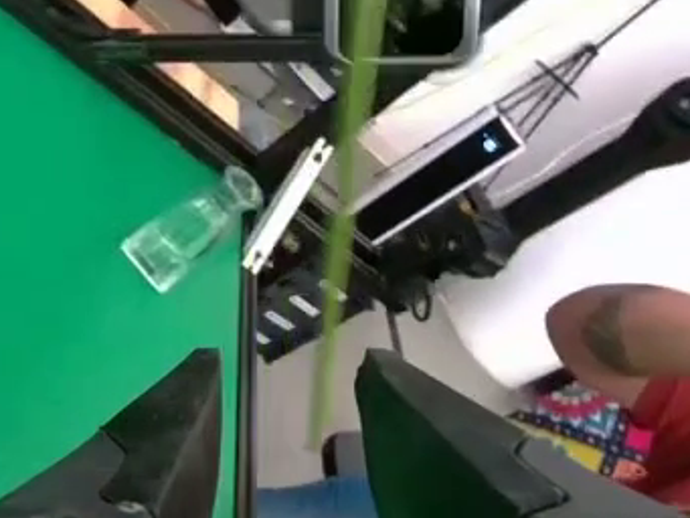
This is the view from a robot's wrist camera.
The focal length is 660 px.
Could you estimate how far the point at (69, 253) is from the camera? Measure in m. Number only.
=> 0.462
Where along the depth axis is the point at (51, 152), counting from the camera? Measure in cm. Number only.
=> 50.1
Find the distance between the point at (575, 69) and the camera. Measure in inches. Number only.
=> 140.9
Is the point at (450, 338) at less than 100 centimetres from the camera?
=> No.
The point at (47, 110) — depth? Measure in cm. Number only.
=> 52.4
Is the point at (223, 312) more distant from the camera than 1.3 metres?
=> No.
